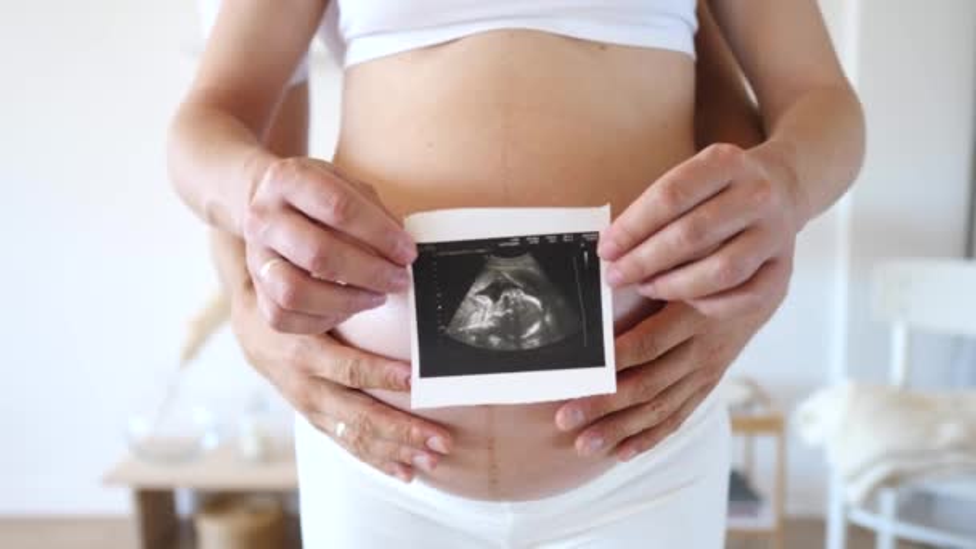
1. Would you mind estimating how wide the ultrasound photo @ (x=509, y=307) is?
Around 11.0 centimeters.
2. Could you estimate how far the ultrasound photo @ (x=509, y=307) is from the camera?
Around 57.4 centimeters.
